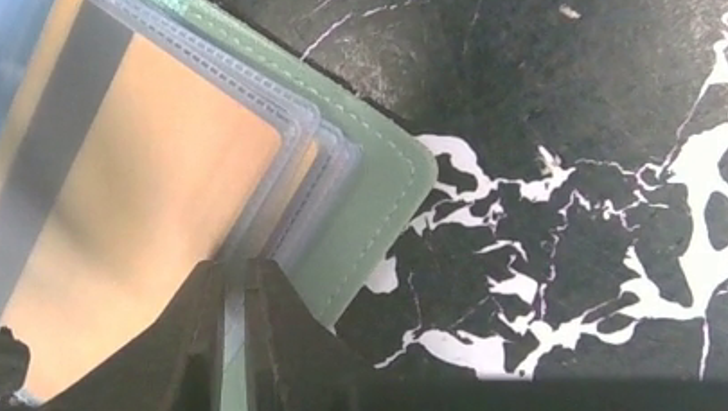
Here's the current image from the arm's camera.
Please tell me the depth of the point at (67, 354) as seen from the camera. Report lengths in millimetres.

Roughly 166 mm.

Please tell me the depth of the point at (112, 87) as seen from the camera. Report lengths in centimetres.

Roughly 14.8 cm.

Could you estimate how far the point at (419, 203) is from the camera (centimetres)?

Roughly 15.1 cm.

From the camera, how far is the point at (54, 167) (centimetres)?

Roughly 15.5 cm.

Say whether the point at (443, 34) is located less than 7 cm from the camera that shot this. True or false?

False.

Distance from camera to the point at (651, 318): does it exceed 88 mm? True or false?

True.

